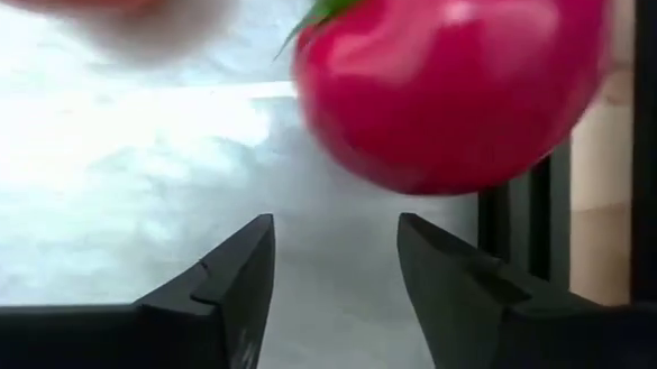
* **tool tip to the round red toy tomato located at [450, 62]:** 6.1 cm
